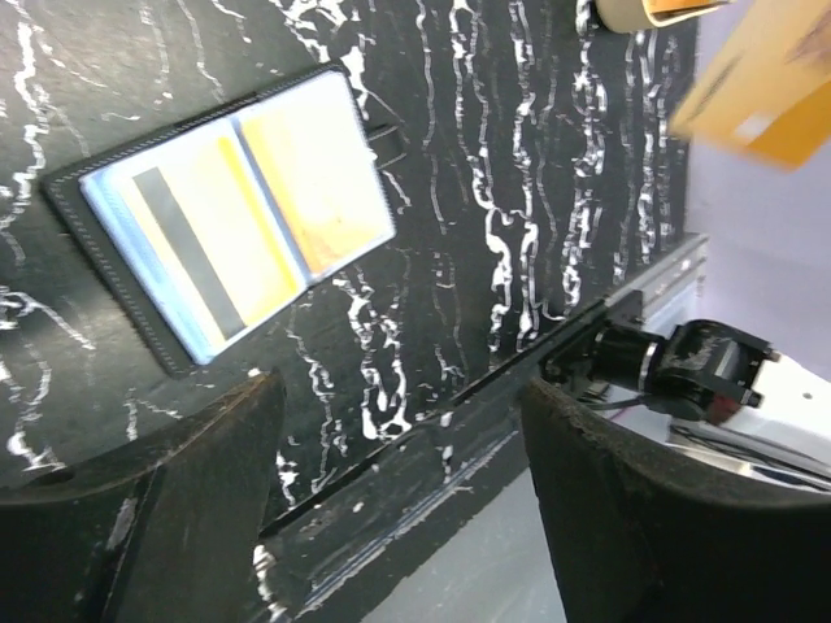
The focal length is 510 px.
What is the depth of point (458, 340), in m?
0.388
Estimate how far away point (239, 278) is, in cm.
24.7
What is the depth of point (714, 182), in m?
0.651
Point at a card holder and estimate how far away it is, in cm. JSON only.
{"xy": [212, 219], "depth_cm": 23.2}
